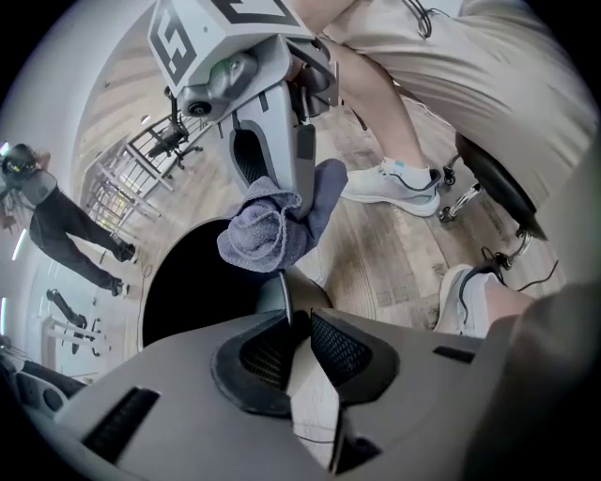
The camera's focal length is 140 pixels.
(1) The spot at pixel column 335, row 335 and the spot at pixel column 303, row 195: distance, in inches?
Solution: 4 in
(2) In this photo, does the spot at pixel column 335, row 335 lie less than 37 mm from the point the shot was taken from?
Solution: no
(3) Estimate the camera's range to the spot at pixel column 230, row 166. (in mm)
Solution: 125 mm
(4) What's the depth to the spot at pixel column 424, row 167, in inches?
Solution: 10 in
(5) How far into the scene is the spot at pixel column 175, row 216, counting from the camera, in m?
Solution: 0.80 m
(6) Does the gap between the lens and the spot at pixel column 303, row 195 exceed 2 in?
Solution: yes
